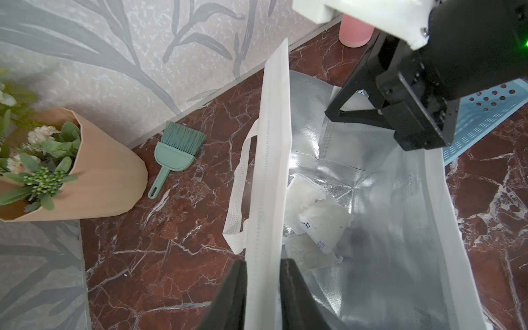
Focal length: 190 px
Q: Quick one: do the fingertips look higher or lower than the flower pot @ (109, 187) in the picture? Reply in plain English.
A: In the picture, the fingertips appear lower than the flower pot @ (109, 187).
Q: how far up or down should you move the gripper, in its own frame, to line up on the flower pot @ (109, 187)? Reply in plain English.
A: It's 118mm down.
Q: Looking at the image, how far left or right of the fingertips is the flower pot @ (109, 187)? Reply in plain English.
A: That's 308mm to the left.
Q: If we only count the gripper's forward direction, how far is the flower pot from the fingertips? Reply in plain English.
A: The flower pot is 248mm ahead.
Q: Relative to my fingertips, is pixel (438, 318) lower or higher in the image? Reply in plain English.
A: In the image, pixel (438, 318) appears lower than the fingertips.
